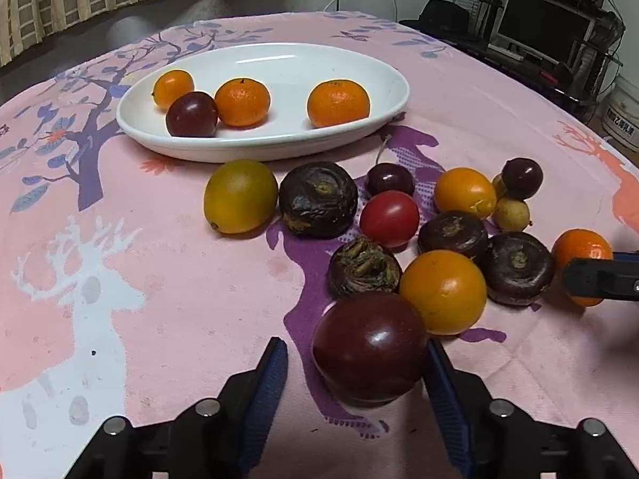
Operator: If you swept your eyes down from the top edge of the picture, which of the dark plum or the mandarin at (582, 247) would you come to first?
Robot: the mandarin
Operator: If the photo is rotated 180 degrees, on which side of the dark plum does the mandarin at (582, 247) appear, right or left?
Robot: left
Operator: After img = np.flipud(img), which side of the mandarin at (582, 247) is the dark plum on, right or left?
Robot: left
